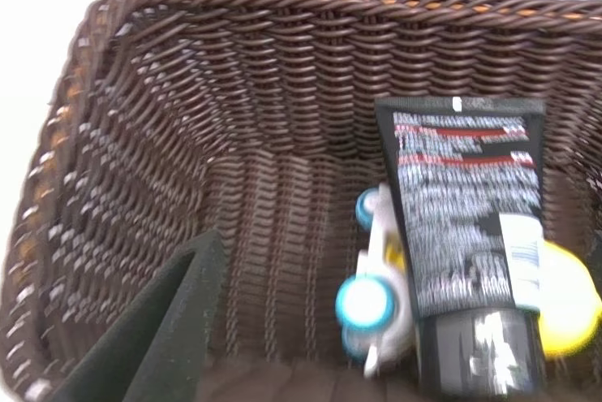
Operator: the black tube, width
Tell me briefly.
Robot: 5.5 cm, roughly.
Operator: Distance of the duck toy from the lens? Answer in a sentence.
Robot: The depth is 22.1 cm.
